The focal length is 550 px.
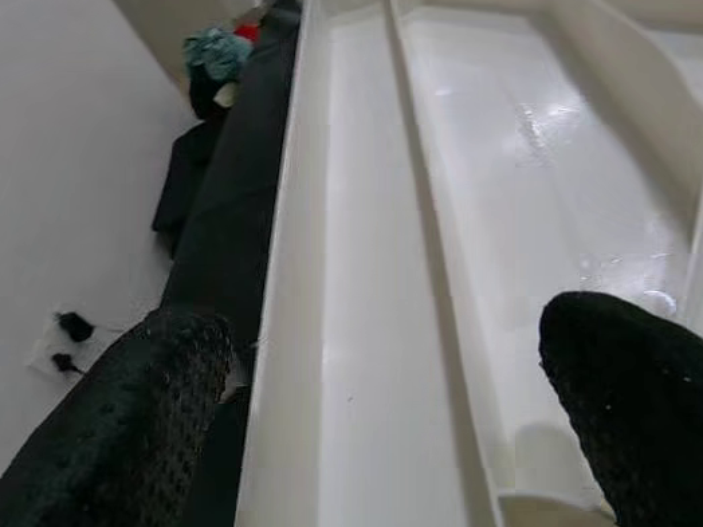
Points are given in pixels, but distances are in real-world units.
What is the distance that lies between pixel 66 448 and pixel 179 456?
0.063ft

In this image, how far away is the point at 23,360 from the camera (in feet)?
2.781

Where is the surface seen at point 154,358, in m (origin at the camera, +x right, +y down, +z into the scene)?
(-0.027, 0.013, 0.075)

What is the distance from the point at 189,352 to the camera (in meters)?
0.084

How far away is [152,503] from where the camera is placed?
0.067 meters

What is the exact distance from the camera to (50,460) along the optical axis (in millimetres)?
58

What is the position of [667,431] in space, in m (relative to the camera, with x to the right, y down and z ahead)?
(0.039, 0.021, 0.067)

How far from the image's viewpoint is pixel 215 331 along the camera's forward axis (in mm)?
92

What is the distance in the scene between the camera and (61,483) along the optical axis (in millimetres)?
56

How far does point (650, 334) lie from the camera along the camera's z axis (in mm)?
76

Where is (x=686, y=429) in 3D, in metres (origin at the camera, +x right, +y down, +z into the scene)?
(0.040, 0.020, 0.064)

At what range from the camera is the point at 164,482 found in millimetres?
70

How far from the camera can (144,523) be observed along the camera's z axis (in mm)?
65
